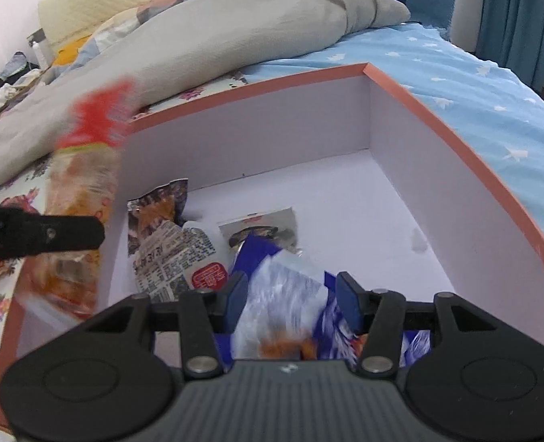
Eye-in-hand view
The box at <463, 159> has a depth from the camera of 6.7 in.
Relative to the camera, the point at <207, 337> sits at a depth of 2.7 in.
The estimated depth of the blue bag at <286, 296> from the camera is 8.0 in.
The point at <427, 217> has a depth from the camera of 9.8 in.
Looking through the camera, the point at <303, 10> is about 22.6 in away.
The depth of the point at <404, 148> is 10.1 in.
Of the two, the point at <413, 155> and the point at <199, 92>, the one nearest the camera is the point at <413, 155>.
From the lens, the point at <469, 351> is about 2.1 in away.
